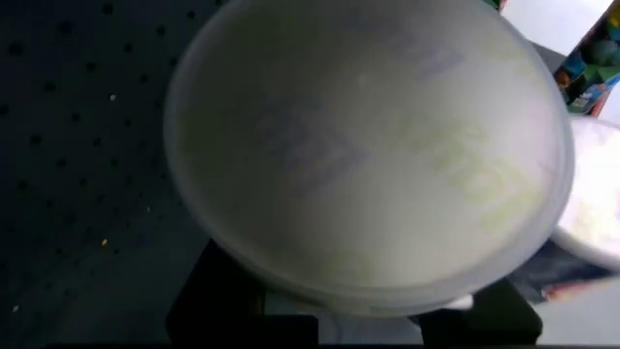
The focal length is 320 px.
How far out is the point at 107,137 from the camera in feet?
0.796

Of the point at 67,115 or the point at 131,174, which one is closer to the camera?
the point at 67,115

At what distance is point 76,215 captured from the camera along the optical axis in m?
0.261

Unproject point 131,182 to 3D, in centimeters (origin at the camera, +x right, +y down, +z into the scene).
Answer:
(-15.8, 0.4, 28.1)

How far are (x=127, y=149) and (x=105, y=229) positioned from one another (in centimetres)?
8.3

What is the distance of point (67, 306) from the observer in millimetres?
290

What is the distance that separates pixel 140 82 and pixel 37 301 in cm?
21.4

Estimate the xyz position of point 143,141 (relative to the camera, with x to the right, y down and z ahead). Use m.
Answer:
(-0.139, -0.031, 0.267)

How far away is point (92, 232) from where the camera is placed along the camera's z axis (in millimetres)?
280

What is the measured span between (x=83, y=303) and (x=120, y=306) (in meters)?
0.033

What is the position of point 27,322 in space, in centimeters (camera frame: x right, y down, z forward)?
(-24.4, 12.5, 27.5)

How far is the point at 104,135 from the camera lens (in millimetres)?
240

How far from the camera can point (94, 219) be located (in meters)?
0.275

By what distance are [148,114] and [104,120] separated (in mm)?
32

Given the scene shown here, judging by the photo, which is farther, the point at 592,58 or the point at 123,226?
the point at 592,58

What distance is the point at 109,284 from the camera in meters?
0.304

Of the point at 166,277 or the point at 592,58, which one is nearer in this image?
the point at 166,277

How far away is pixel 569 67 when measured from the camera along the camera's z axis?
40.4 cm

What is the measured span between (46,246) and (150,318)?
105 mm

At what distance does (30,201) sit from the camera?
23.0 centimetres

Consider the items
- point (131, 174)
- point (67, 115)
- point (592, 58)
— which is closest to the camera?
point (67, 115)

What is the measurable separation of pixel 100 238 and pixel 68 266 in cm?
3.4

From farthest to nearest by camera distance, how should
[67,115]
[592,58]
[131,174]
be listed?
1. [592,58]
2. [131,174]
3. [67,115]
